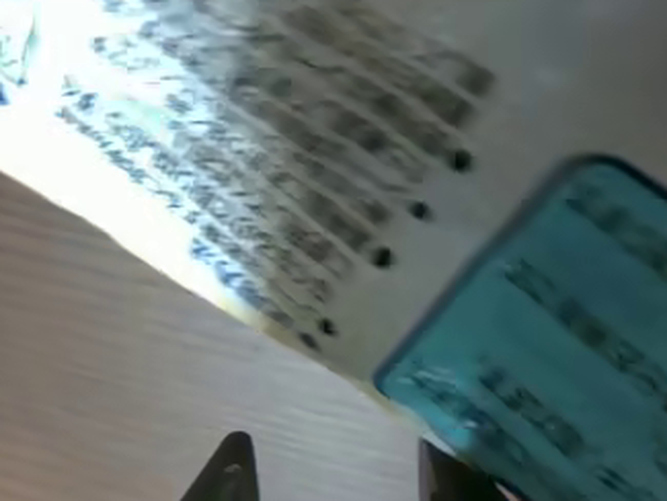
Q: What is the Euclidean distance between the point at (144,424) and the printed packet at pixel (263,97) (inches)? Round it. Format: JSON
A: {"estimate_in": 3}
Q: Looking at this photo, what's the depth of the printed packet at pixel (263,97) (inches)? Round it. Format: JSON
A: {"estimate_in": 4}
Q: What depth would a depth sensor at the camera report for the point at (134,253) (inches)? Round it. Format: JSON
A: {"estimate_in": 4}
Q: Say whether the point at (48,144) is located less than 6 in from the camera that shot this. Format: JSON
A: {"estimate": true}
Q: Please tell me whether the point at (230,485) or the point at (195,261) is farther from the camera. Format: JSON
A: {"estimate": "point at (195,261)"}
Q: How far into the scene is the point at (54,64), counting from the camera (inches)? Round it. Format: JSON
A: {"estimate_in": 4}
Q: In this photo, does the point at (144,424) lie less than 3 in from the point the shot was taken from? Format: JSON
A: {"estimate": false}
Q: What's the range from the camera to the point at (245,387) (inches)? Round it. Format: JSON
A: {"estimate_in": 5}
